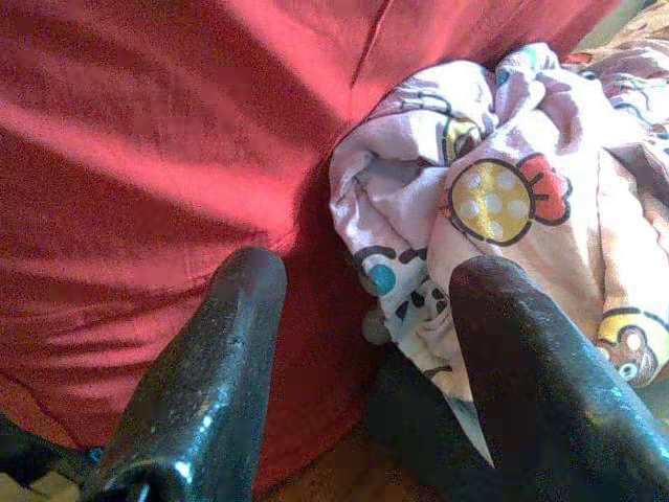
camera to point 266,246 longer than camera to point 146,200?
yes

Which of the two, point 216,112 or point 465,38, is further from the camera? Reply in plain English.
Probably point 465,38.

Tell me the distance between the camera and point 87,45. Give it in mm. Reply in plain English.
Approximately 146 mm.

